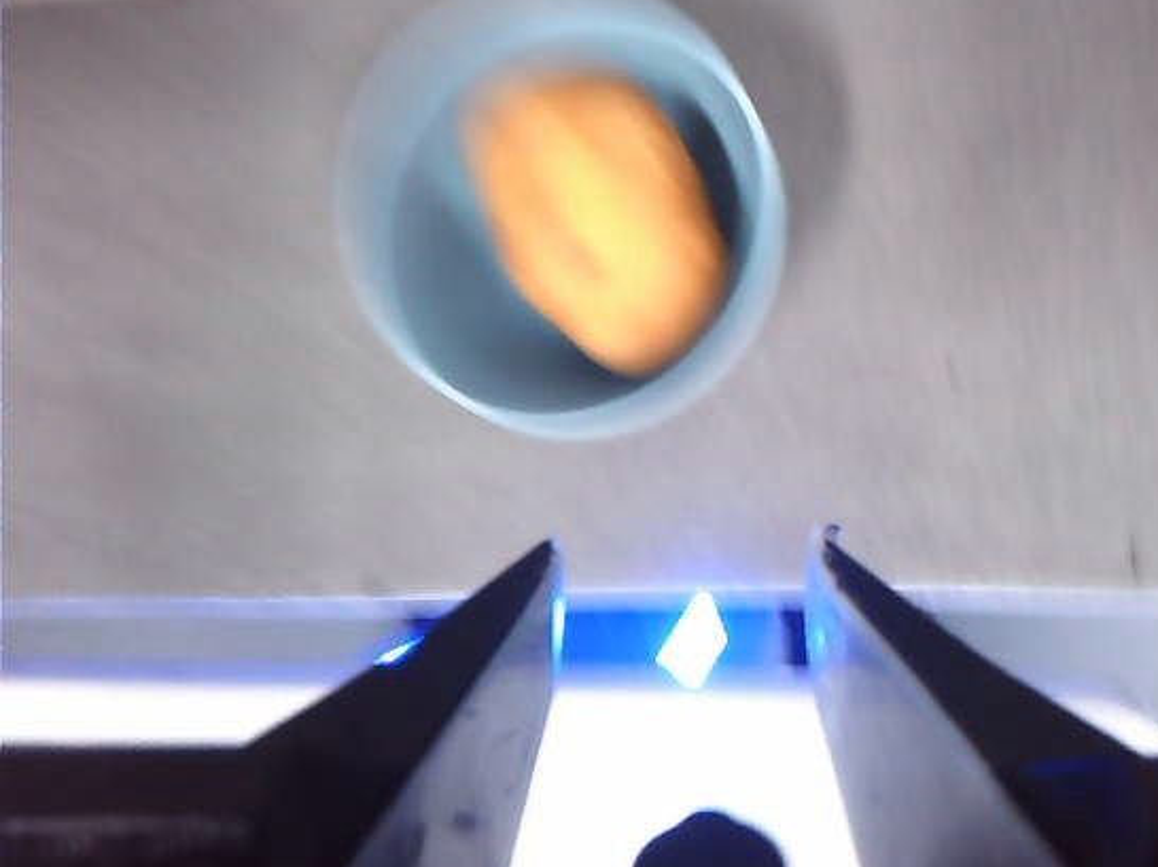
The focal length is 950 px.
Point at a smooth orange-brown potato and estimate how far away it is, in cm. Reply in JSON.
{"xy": [605, 232], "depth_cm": 25.8}
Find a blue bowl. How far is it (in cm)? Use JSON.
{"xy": [440, 302], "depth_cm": 28.7}
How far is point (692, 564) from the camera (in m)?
0.318
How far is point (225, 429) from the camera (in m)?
0.350
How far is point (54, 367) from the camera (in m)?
0.364
